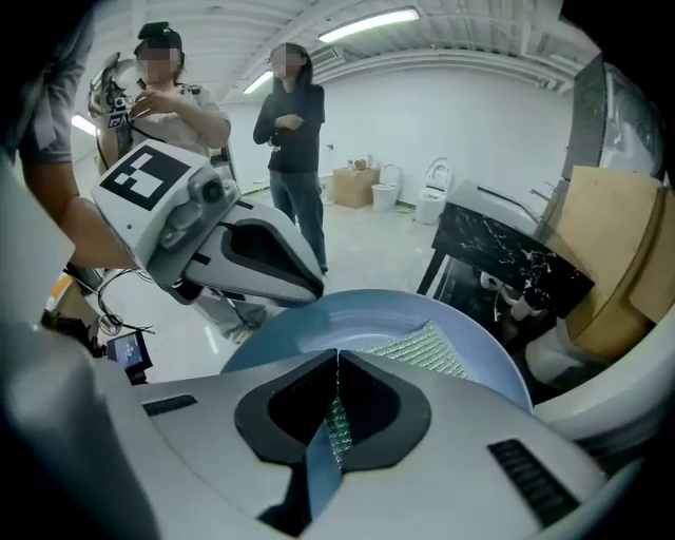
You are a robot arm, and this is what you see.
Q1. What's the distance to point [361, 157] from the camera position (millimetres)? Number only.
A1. 2722

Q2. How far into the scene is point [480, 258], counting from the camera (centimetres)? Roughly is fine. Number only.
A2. 36

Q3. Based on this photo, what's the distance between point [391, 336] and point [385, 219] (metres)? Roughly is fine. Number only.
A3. 2.43

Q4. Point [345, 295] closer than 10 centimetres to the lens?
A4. no

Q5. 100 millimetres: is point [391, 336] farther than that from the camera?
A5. yes

